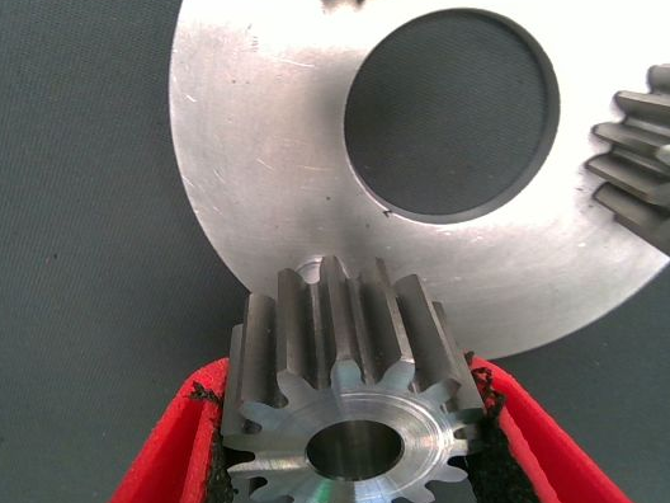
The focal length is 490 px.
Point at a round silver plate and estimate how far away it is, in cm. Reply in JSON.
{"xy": [270, 52], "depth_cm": 11.2}
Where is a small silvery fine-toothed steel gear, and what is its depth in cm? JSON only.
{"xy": [352, 399], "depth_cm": 7.4}
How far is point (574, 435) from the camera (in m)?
0.158
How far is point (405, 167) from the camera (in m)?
0.126
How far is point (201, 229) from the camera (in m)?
0.138
